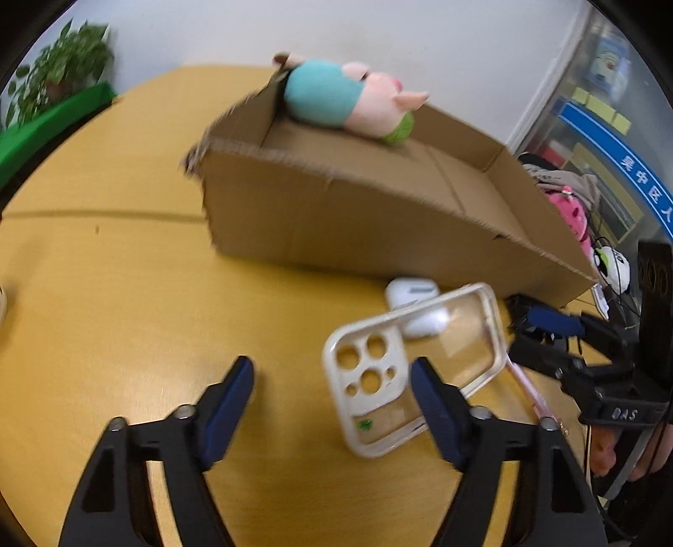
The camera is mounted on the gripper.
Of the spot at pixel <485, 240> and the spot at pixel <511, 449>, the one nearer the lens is the spot at pixel <511, 449>.
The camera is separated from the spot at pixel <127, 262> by 0.141 meters.
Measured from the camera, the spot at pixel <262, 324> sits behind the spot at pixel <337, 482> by 0.040 meters.
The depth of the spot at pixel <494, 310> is 0.178 meters.
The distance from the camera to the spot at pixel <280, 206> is 0.119 meters.
